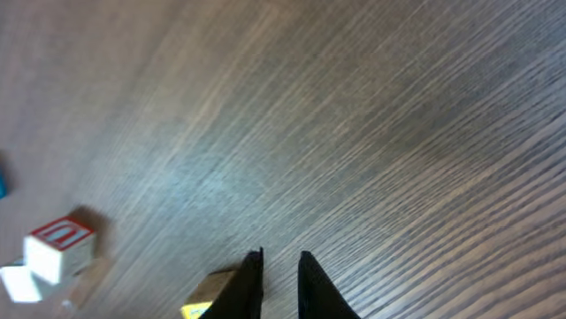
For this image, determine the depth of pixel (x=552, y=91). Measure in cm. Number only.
12.0

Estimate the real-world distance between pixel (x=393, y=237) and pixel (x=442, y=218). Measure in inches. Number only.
1.0

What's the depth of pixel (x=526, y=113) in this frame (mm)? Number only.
124

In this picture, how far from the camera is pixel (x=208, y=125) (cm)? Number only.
16.7

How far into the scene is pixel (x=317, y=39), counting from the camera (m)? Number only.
0.139

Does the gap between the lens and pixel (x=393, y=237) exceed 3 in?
Yep.

